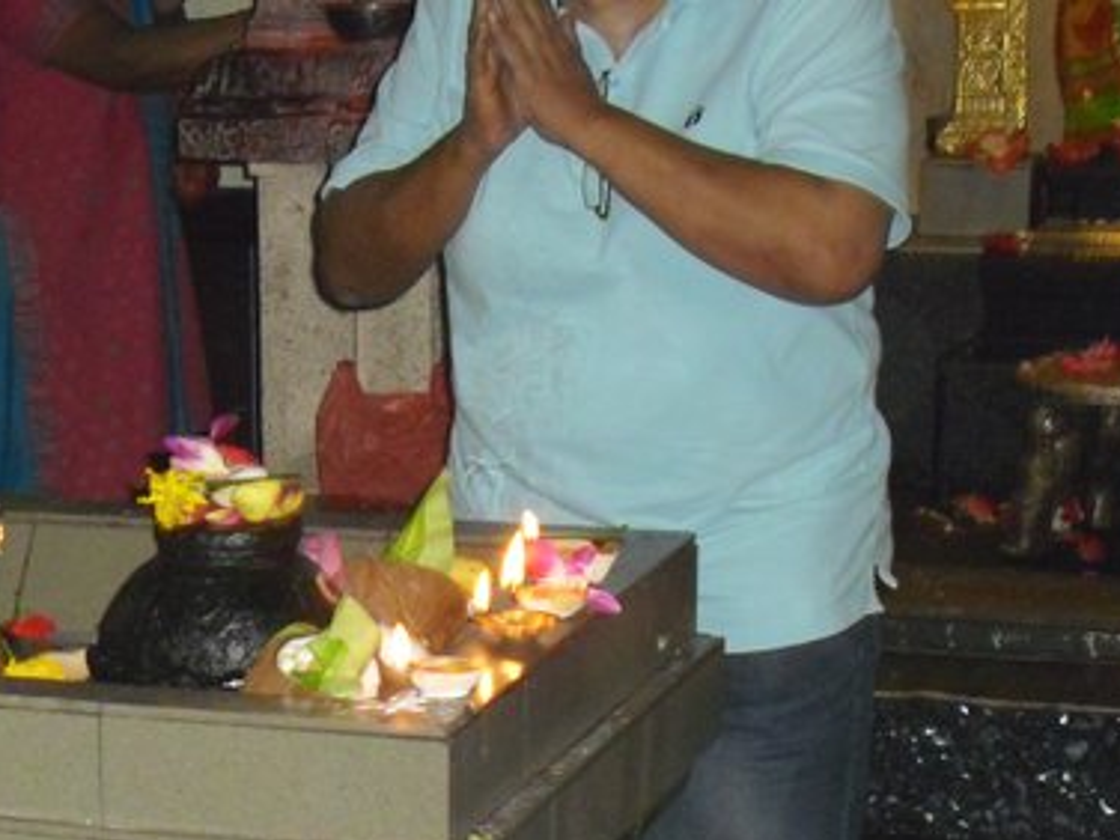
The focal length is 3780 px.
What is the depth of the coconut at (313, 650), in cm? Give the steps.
Endpoints: (246, 680), (376, 680)
Actual size ≈ 8.8 cm
Size in pixels = 376 - 246 = 130 px
Distance from the camera = focal length × actual size / size in pixels = 3780 × 8.8 / 130 = 255.9 cm
